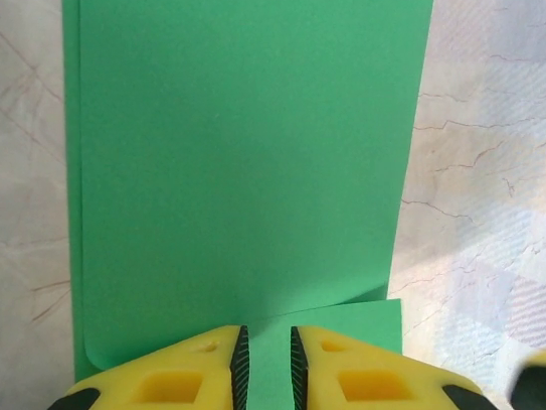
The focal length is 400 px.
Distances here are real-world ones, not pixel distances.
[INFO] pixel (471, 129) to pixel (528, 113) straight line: 6 cm
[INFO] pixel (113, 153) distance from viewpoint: 6 cm
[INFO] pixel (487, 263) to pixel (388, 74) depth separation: 9 cm
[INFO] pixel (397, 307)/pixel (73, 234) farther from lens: Pixel (397, 307)
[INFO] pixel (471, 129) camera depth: 15 cm
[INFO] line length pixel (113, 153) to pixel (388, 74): 8 cm
